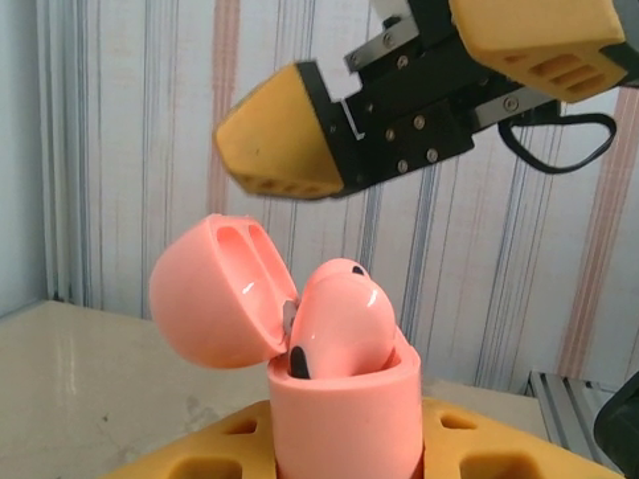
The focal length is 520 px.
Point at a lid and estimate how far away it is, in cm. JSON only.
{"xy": [221, 283], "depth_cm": 7.4}
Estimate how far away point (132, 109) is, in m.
0.748
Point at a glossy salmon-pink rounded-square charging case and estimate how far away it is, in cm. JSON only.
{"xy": [347, 425], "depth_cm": 6.3}
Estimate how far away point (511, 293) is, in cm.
69.7
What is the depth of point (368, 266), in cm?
72.9
